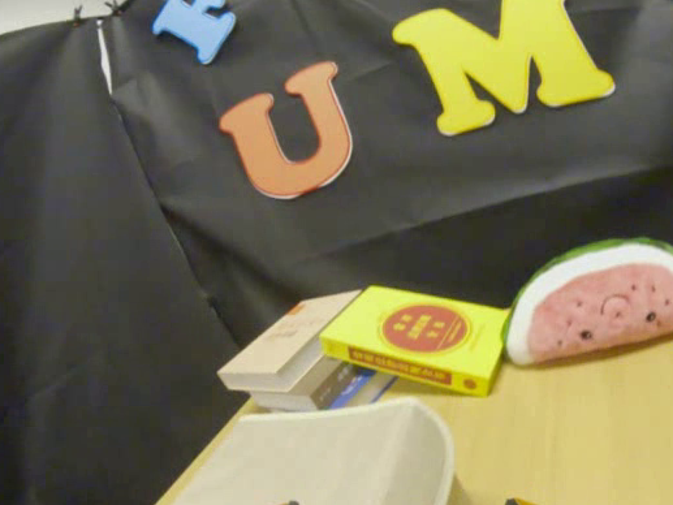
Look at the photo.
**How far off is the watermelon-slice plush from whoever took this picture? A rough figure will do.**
17in

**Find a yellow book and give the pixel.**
[419, 336]

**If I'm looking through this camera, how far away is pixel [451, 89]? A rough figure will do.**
29in

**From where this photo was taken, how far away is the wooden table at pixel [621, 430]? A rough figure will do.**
13in

